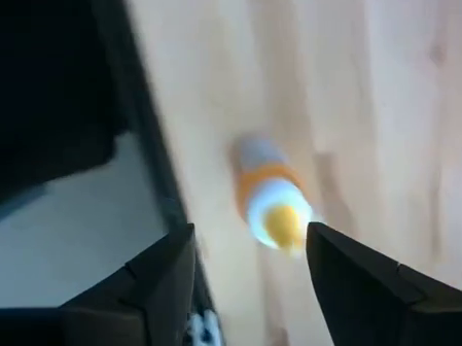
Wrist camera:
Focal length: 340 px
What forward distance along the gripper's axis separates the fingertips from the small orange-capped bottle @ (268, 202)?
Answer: The forward distance from the fingertips along the gripper's axis to the small orange-capped bottle @ (268, 202) is 3.3 centimeters.
